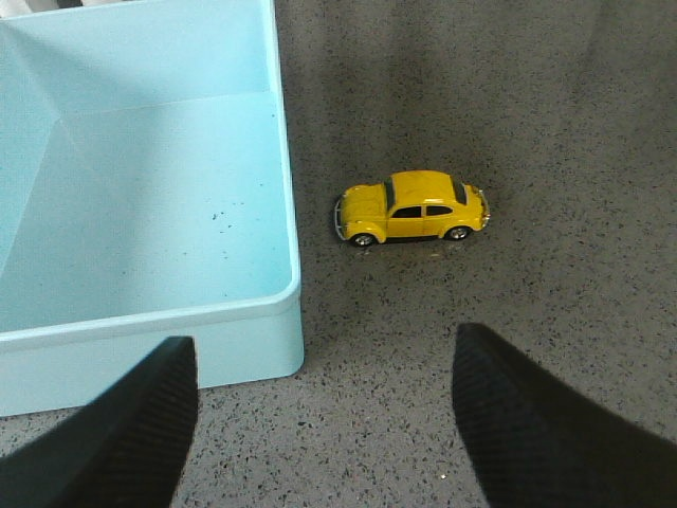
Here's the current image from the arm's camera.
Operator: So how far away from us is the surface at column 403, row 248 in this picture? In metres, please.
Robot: about 0.383 metres
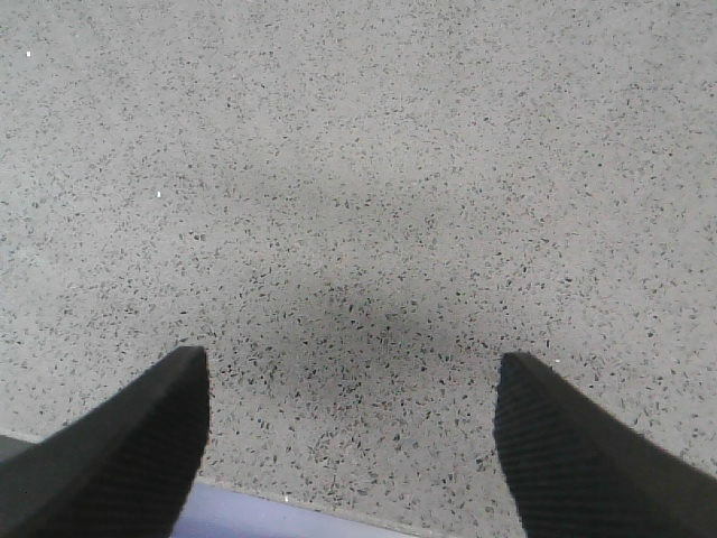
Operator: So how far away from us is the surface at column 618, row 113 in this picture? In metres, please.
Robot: about 0.327 metres
